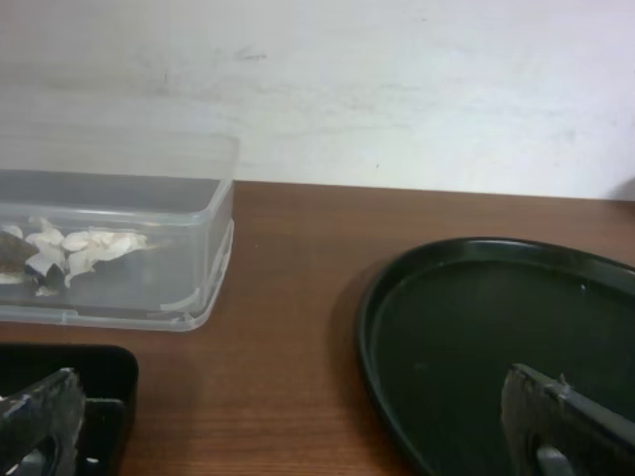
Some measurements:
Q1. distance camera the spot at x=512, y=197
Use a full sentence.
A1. The spot at x=512, y=197 lies at roughly 66.1 cm from the camera.

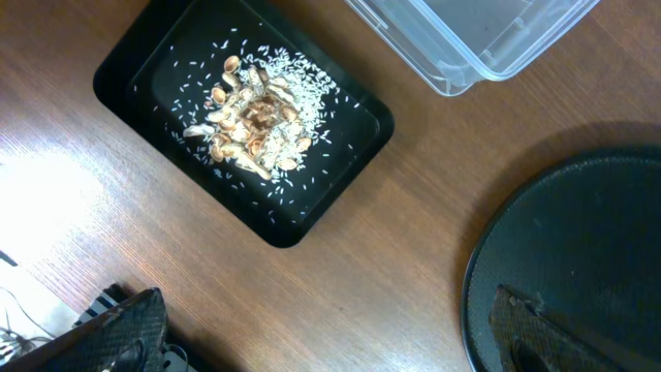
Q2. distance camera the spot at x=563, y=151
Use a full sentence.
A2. The spot at x=563, y=151 lies at roughly 37.9 cm from the camera.

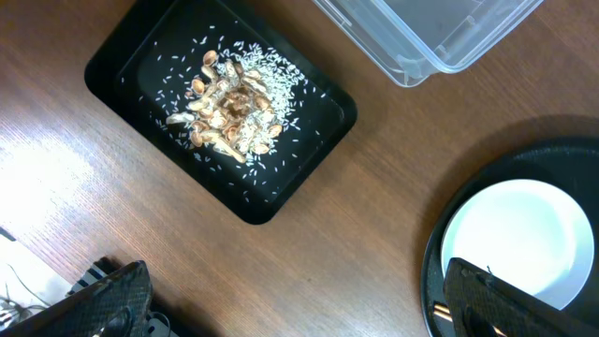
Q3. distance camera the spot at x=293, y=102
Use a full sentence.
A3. The spot at x=293, y=102 lies at roughly 37.4 cm from the camera.

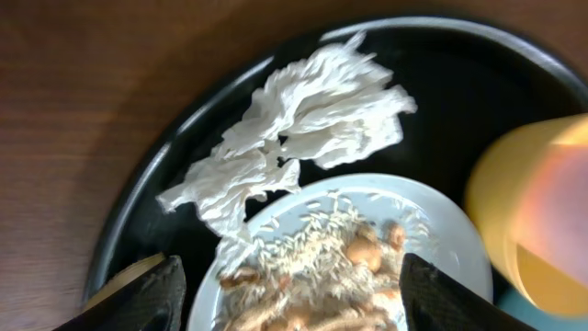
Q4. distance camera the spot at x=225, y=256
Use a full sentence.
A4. The spot at x=225, y=256 lies at roughly 15.9 cm from the camera.

